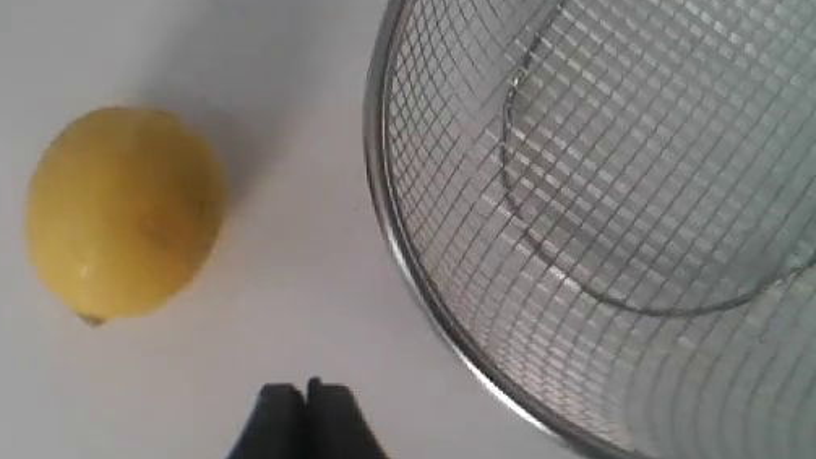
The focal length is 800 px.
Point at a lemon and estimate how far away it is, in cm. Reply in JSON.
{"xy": [128, 193], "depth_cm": 22.7}
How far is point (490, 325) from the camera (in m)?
0.262
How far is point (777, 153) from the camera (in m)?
0.262
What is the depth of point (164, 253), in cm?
23.5
